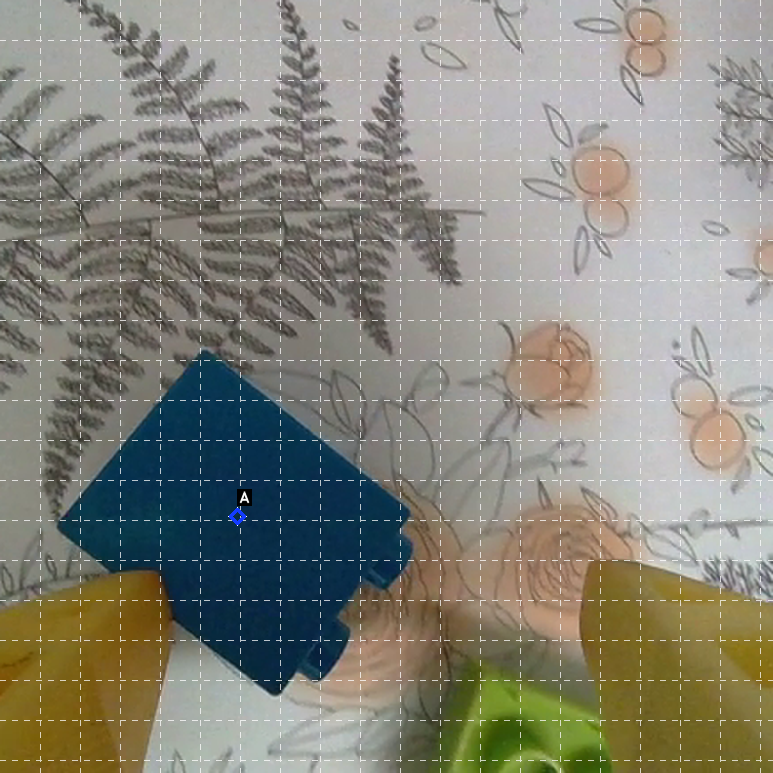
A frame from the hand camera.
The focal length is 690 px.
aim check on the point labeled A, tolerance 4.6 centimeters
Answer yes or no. Yes
